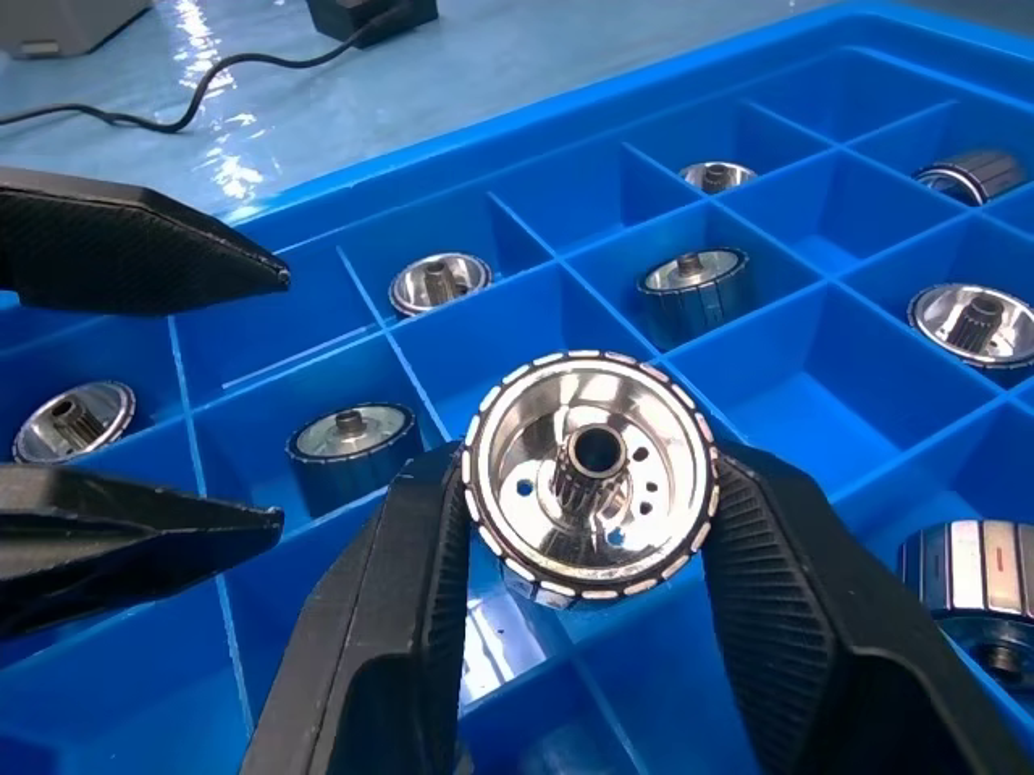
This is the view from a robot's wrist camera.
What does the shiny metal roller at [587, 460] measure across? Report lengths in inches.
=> 1.4 inches.
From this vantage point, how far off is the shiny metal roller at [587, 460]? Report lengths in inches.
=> 3.6 inches.
